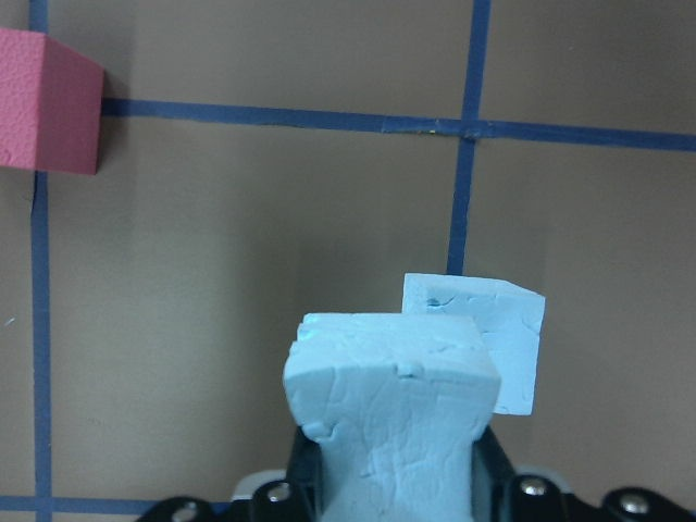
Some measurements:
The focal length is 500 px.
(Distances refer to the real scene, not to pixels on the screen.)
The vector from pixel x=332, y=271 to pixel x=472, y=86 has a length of 134 millimeters.
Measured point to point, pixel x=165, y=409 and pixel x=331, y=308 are 118 millimeters apart.
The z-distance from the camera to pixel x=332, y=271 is 300 millimeters.
